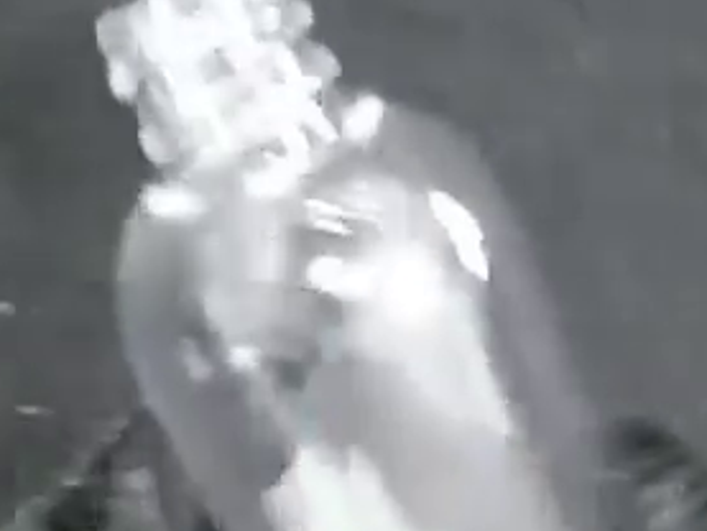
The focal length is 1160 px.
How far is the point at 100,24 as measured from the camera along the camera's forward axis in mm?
118

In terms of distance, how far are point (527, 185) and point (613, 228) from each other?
0.52 inches

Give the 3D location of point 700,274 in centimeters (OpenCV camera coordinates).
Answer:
(4.4, 0.1, 14.5)

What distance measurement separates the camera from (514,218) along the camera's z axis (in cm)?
13.7

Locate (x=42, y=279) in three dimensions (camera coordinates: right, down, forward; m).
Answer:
(-0.033, 0.002, 0.123)

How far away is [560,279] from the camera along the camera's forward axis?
14.0 cm

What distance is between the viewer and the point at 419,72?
0.420 feet

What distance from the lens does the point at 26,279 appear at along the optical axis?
4.82 inches

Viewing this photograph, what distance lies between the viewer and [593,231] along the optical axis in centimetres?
13.9

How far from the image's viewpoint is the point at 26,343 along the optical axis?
0.124 metres

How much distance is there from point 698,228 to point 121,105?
0.071 m

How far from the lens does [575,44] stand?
13.2 cm

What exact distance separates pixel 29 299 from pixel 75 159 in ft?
0.052

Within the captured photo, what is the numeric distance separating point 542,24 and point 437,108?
15mm

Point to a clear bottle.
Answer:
(292,348)
